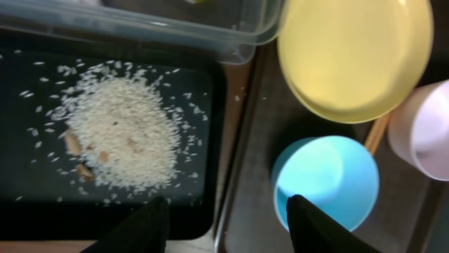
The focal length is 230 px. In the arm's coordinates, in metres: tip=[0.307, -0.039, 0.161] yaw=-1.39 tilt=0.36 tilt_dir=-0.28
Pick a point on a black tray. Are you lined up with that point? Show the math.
Black tray: at (39, 218)
Where the gripper would land: (200, 136)
Error right in the image ≈ -0.174 m
Error up in the image ≈ -0.087 m
Image right, in the arm's axes = (cos(yaw), sin(yaw)) = (cos(-1.39), sin(-1.39)) = (0.180, -0.984)
Image up, in the arm's axes = (-sin(yaw), cos(yaw)) = (0.984, 0.180)
Move = error right * image right + error up * image up = -0.174 * (0.180, -0.984) + (-0.087) * (0.984, 0.180) = (-0.117, 0.156) m
New position = tip + move = (0.307, -0.039) + (-0.117, 0.156) = (0.190, 0.117) m
Distance to move = sqrt((-0.117)^2 + 0.156^2) = 0.195 m
Lined up (within 0.02 m)? 0.195 >= 0.02, so no
